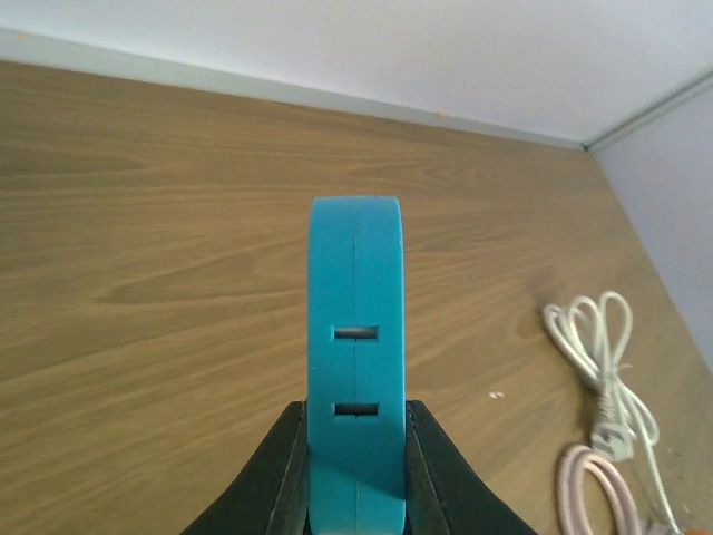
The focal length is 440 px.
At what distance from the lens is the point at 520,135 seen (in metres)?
0.632

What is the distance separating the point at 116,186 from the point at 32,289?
0.215 feet

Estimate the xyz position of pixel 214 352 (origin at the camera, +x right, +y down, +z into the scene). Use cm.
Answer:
(-7.0, 4.0, 21.8)

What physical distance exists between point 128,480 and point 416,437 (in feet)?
0.512

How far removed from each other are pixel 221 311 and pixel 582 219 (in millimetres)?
590

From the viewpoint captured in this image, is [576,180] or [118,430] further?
[576,180]

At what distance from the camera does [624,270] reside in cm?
67.9

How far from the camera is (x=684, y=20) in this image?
512mm

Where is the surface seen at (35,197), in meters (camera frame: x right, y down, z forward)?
(-0.143, -0.033, 0.193)

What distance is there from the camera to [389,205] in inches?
3.06

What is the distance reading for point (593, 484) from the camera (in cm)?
38.6

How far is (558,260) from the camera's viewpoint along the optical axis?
531 millimetres

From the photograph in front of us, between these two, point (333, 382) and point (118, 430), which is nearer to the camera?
point (333, 382)

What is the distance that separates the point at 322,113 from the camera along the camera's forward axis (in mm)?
348

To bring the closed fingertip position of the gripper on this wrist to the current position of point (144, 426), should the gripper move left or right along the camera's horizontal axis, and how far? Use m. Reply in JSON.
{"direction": "left", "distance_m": 0.091}

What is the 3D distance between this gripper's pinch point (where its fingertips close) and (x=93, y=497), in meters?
0.133

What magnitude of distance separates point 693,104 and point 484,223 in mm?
621

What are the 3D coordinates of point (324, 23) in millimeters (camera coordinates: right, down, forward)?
(-20, -167, 292)

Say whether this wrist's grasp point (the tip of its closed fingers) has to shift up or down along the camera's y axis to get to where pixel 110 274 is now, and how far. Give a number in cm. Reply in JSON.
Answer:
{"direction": "up", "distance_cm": 3.3}

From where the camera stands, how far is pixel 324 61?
32.9cm

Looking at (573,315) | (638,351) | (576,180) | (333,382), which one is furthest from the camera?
(576,180)

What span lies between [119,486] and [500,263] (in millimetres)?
369

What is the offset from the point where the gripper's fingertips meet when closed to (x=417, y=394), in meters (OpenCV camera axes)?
(0.041, 0.048, 0.198)

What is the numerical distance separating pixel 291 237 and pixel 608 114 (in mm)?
713

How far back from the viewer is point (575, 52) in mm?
476

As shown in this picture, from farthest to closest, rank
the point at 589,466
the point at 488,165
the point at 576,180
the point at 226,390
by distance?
1. the point at 576,180
2. the point at 488,165
3. the point at 589,466
4. the point at 226,390

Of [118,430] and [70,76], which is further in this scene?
[70,76]
